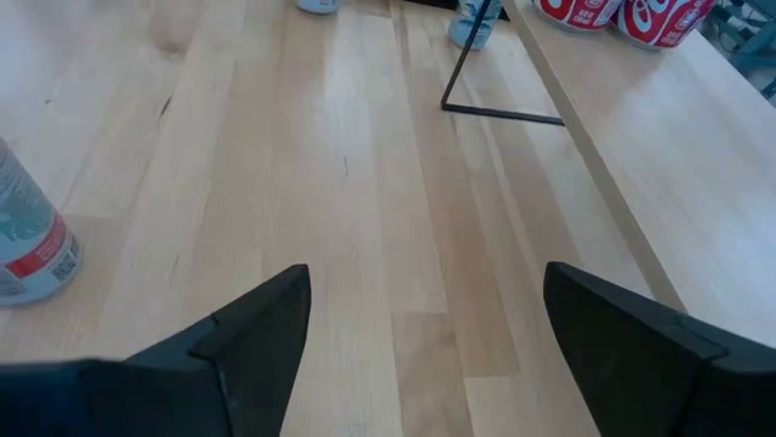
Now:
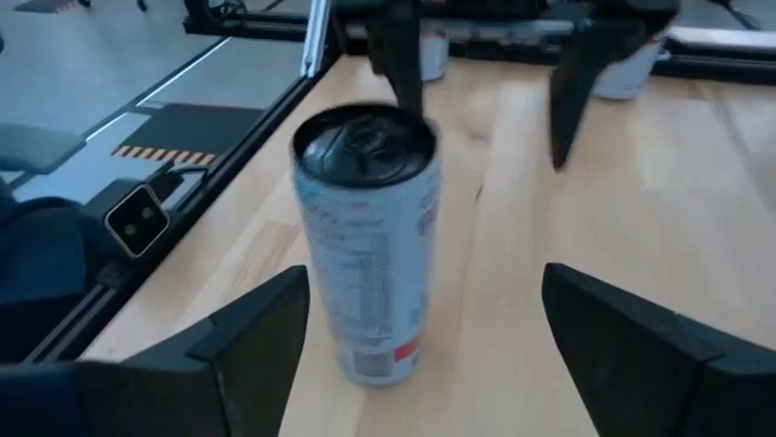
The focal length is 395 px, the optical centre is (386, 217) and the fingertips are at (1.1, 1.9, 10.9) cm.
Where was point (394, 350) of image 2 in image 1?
[7, 265]
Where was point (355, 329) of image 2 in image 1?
out of view
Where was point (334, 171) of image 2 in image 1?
out of view
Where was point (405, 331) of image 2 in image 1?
[9, 246]
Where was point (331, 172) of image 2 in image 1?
out of view
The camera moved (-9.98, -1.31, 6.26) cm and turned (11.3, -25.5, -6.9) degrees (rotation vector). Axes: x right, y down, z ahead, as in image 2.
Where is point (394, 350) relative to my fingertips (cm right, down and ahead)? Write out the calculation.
Same point in image 1: (7, 265)
Lens distortion: small
With the camera's turn undone = (7, 265) rotated by (-11.3, 25.5, 6.9) degrees = (243, 298)
Parallax in x = 243 − 394 = -151 px
Pixels from centre = 243 − 386 = -143 px
Depth = (focal length × move right − pixels from centre × move ahead) ÷ parallax = (395 × (-9.98) − (-143) × 6.26) ÷ (-151) = (-3942.1 − (-895.18)) ÷ (-151) = -3046.92 ÷ (-151) = 20.2 cm
Right of the camera = (x − centre x) × depth ÷ focal length = (394 − 386) × 20.2 ÷ 395 = 0.4 cm
Down from the camera = (y − centre y) × depth ÷ focal length = (350 − 217) × 20.2 ÷ 395 = 6.8 cm
Offset = (right, down, depth) − fingertips = (0.4, 6.8, 20.2) − (1.1, 1.9, 10.9) = (-0.7, 4.9, 9.3) cm
Would closing now pinch that exact spot? no
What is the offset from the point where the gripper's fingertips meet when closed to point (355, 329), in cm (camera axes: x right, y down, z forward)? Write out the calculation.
Same point in image 1: out of view, so can't triangulate
Estimated depth ≈ 18.7 cm
Right of the camera = (x − centre x) × depth ÷ focal length = (355 − 386) × 18.7 ÷ 395 = -1.5 cm
Down from the camera = (y − centre y) × depth ÷ focal length = (329 − 217) × 18.7 ÷ 395 = 5.3 cm
Offset = (right, down, depth) − fingertips = (-1.5, 5.3, 18.7) − (1.1, 1.9, 10.9) = (-2.6, 3.4, 7.8) cm
Would closing now pinch that exact spot? no
